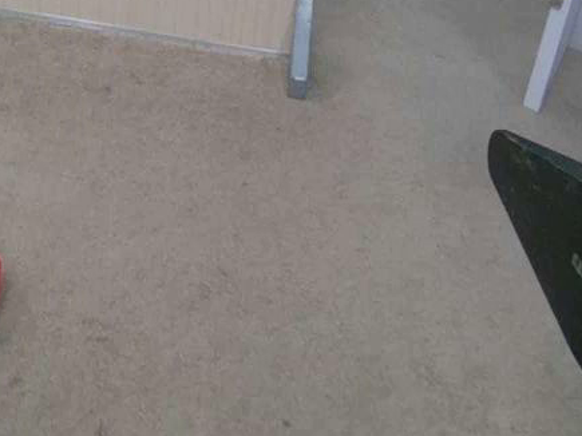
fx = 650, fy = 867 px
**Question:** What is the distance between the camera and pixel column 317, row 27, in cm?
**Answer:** 143.1

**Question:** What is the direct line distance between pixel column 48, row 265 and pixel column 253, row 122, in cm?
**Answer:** 44.8

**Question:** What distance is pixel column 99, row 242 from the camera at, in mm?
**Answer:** 791

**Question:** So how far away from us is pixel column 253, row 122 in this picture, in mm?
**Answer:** 1092

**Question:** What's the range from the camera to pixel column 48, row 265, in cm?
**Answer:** 73.7

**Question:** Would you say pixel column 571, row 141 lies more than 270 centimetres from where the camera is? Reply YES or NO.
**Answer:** NO.

